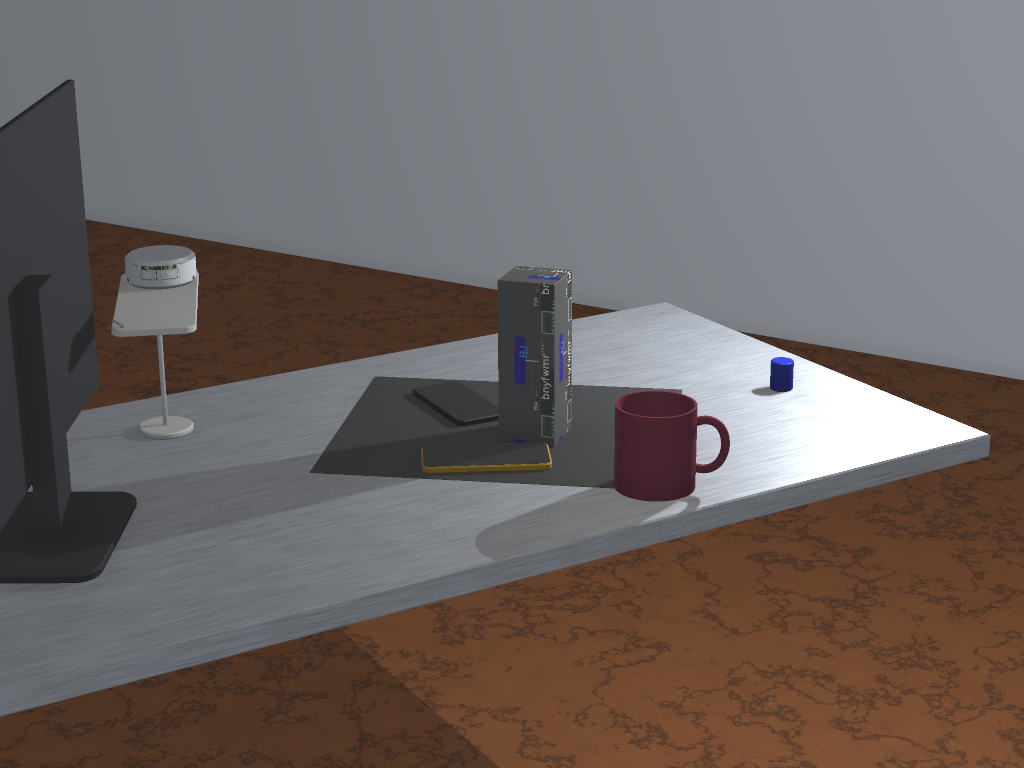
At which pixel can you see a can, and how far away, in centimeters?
(160, 267), 221.3 centimeters

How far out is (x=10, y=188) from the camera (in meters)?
1.816

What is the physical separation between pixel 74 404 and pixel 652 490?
2.146 ft

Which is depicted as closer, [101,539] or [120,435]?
[101,539]

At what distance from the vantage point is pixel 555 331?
7.013 feet

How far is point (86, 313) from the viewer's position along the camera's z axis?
2.127 meters

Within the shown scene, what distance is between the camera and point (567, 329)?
2183mm

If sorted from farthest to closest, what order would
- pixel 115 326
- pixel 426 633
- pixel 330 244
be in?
1. pixel 330 244
2. pixel 426 633
3. pixel 115 326

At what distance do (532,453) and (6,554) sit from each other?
1.991ft

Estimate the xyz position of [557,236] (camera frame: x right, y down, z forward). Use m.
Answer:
(0.132, -0.429, 5.362)

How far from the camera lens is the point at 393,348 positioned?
4.996 m

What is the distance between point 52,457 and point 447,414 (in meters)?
0.555

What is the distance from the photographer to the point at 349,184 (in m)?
5.725

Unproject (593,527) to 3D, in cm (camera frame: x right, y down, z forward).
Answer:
(8.7, 15.2, 195.7)

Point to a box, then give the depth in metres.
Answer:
[534,354], 2.151 metres

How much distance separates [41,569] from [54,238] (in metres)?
0.372

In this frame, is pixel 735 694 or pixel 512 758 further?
pixel 735 694

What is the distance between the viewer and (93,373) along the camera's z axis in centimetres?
216.0

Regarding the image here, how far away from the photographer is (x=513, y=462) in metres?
2.113
